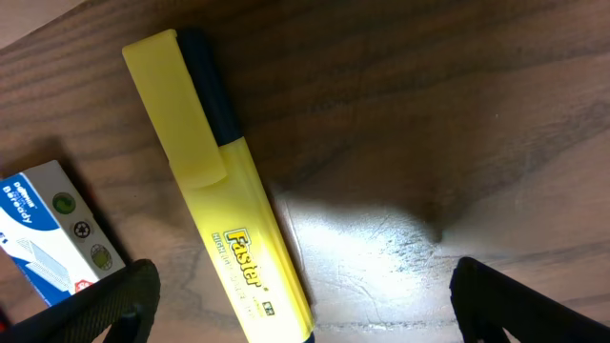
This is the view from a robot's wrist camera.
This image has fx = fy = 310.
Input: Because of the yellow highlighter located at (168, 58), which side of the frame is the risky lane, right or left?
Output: left
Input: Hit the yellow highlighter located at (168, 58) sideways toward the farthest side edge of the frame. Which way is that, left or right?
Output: right
